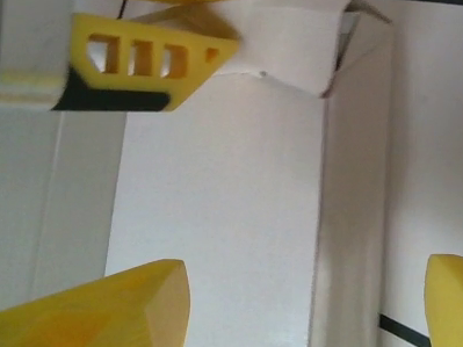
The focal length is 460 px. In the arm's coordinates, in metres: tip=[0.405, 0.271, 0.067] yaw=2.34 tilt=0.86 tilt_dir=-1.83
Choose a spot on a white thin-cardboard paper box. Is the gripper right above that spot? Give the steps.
White thin-cardboard paper box: pixel (254, 183)
Where the gripper would land: (397, 262)
Error right in the image ~ -0.053 m
Error up in the image ~ 0.027 m
Image right, in the arm's axes = (cos(yaw), sin(yaw)) = (cos(2.34), sin(2.34)) = (-0.696, 0.718)
Image up, in the arm's axes = (-sin(yaw), cos(yaw)) = (-0.718, -0.696)
Move = error right * image right + error up * image up = -0.053 * (-0.696, 0.718) + 0.027 * (-0.718, -0.696) = (0.018, -0.057) m
New position = tip + move = (0.405, 0.271) + (0.018, -0.057) = (0.423, 0.214) m
Distance to move = sqrt(0.018**2 + (-0.057)**2) = 0.060 m
Lined up (within 0.02 m)? 0.060 >= 0.02, so no
